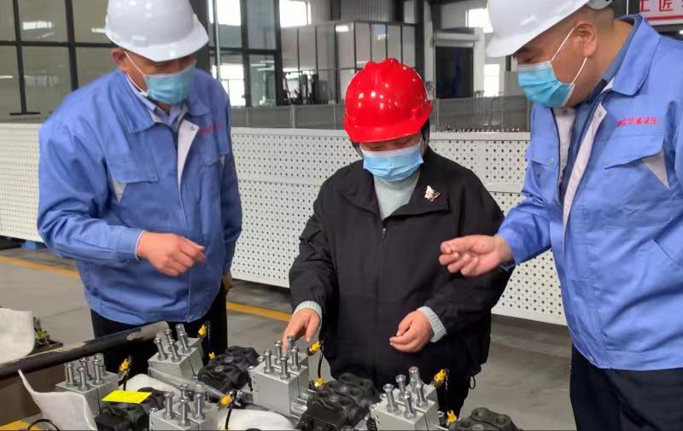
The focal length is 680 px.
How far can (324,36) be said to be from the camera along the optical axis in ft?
50.2

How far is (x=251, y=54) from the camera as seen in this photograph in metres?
14.8

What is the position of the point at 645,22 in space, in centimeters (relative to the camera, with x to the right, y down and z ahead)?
(63, -40, 142)

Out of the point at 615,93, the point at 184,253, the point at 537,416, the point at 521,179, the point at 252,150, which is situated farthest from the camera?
the point at 252,150

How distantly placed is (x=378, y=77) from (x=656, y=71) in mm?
636

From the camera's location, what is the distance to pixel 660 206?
135 cm

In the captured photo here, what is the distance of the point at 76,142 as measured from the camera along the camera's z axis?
181 centimetres

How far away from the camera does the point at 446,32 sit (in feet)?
57.1

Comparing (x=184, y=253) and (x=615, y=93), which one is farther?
(x=184, y=253)

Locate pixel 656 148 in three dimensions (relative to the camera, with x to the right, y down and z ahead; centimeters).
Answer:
(61, -13, 132)

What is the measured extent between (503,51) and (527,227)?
0.45 metres

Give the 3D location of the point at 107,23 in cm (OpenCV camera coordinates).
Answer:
(-65, -54, 190)

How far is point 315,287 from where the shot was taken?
5.59ft

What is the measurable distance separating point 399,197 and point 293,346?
0.51 metres

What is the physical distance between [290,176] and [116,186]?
9.83 ft

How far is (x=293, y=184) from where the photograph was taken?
4848 mm

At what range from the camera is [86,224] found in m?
1.76

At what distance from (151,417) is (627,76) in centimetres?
116

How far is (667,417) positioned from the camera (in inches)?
56.1

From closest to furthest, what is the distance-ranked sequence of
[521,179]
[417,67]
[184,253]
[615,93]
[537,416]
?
1. [615,93]
2. [184,253]
3. [537,416]
4. [521,179]
5. [417,67]

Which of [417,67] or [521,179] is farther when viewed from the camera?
[417,67]

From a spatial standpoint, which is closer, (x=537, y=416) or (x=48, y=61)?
(x=537, y=416)

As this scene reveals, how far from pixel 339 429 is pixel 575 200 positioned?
27.1 inches
